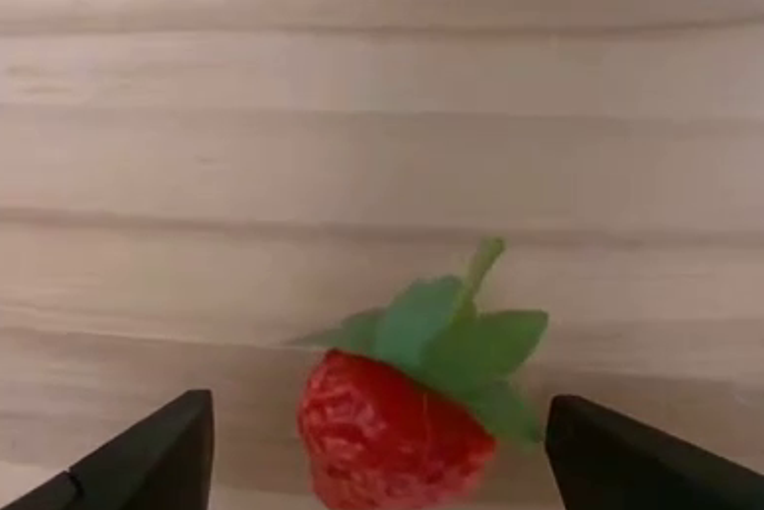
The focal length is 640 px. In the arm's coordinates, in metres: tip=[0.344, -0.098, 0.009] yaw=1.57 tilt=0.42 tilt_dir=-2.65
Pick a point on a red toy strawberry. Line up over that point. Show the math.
Red toy strawberry: at (412, 402)
Spot straight below the gripper: (376, 422)
Error right in the picture ≈ 0.007 m
Error up in the picture ≈ 0.005 m
Picture right, in the arm's axes = (cos(yaw), sin(yaw)) = (cos(1.57), sin(1.57)) = (0.001, 1.000)
Picture up, in the arm's axes = (-sin(yaw), cos(yaw)) = (-1.000, 0.001)
Move = error right × picture right + error up × picture up = 0.007 × (0.001, 1.000) + 0.005 × (-1.000, 0.001) = (-0.005, 0.007) m
Target = tip + move = (0.344, -0.098) + (-0.005, 0.007) = (0.339, -0.091) m
Distance to move = √((-0.005)² + 0.007²) = 0.009 m
Already lined up (within 0.02 m)? 0.009 < 0.02, so yes
